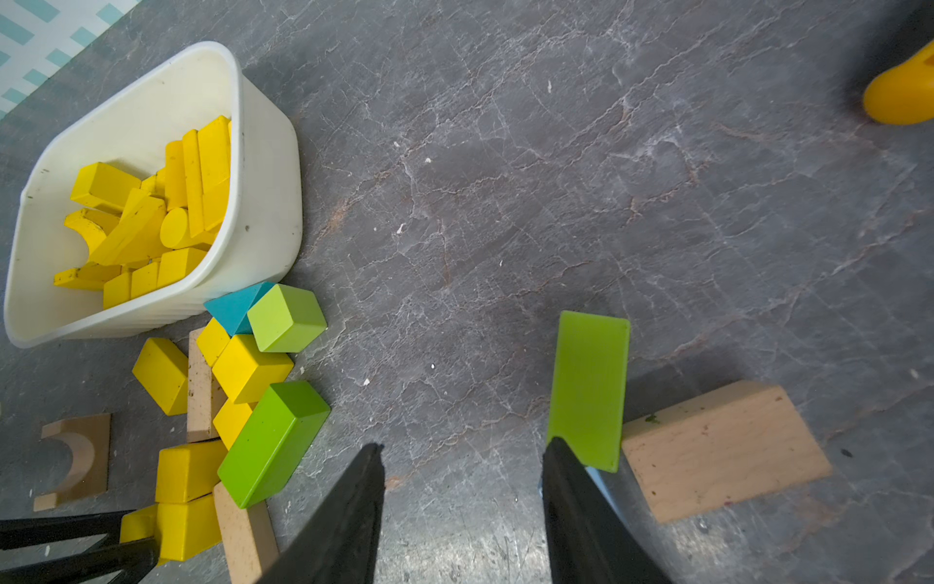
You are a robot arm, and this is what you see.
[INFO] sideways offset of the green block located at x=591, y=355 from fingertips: Right: 5.7 cm.
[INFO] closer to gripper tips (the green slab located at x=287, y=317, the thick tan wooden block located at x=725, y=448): The thick tan wooden block.
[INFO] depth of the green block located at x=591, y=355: 14.2 cm.
